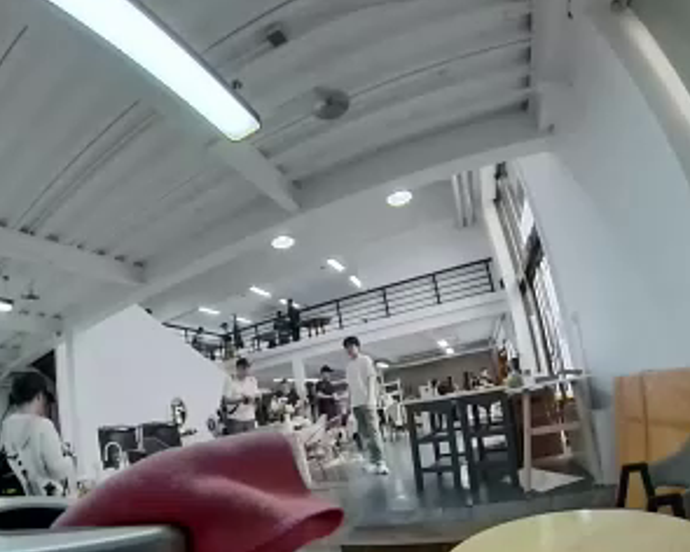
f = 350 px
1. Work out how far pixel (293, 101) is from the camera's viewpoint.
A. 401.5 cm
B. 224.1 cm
B. 224.1 cm
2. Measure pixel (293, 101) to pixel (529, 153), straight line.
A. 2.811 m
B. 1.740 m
B. 1.740 m
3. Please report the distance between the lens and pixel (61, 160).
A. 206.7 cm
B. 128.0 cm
A. 206.7 cm
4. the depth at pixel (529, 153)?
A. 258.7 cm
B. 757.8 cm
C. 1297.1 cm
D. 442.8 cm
A. 258.7 cm
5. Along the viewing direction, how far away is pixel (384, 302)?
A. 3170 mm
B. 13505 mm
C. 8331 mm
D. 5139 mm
D. 5139 mm
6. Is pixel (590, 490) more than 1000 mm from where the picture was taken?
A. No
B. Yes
B. Yes
